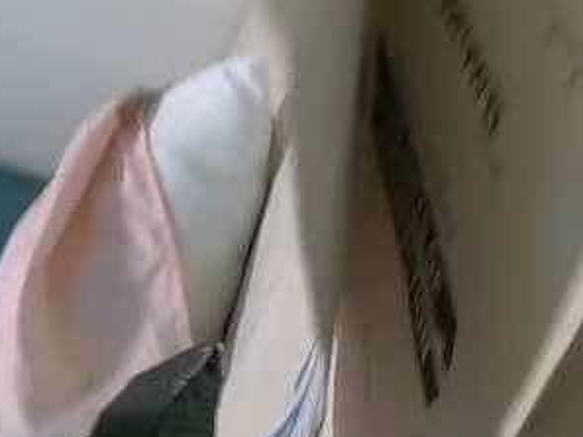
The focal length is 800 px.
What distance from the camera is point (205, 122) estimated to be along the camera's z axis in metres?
0.522

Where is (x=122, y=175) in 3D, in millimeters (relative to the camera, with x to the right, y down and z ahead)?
(-103, -26, 511)

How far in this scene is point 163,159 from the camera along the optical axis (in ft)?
1.693

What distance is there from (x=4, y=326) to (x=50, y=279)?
35 millimetres

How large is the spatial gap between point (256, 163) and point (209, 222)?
4.9 cm

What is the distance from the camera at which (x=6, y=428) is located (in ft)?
1.460

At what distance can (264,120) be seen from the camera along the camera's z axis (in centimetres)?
52.4

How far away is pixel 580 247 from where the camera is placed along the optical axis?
0.068 meters

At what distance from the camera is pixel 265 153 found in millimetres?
524

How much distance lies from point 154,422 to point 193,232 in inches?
16.67

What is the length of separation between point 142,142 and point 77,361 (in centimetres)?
14.6

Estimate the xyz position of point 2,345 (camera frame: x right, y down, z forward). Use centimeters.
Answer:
(-15.7, 7.1, 45.7)

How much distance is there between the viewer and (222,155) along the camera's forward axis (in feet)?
1.697

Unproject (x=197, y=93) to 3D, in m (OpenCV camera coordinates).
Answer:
(-0.059, -0.081, 0.532)

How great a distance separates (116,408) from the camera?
0.292ft

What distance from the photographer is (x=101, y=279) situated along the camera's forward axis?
47.9 cm
